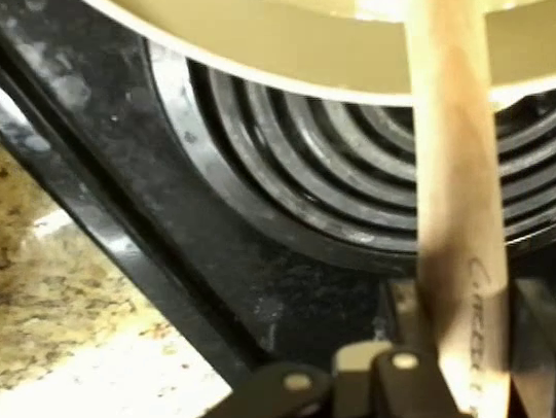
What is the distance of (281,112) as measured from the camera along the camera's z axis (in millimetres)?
269

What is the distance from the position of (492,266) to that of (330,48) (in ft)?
0.273

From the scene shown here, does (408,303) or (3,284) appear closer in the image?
(408,303)

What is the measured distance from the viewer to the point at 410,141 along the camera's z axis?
0.280 meters

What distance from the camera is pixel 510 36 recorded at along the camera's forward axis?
8.67 inches

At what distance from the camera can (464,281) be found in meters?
0.155

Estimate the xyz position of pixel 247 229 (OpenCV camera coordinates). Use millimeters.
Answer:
(-12, 8, 312)

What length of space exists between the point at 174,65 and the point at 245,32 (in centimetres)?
6.6

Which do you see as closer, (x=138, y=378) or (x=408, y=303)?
(x=408, y=303)

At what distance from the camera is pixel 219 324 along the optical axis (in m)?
0.338

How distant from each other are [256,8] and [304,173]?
85 mm

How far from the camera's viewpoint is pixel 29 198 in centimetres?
35.4

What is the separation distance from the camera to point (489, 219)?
15.6cm

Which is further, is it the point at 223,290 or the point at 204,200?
the point at 223,290

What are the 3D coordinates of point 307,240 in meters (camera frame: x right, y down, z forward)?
(0.013, 0.013, 0.314)

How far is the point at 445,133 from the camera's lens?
15.7cm

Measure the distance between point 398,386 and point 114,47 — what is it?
17.8 centimetres
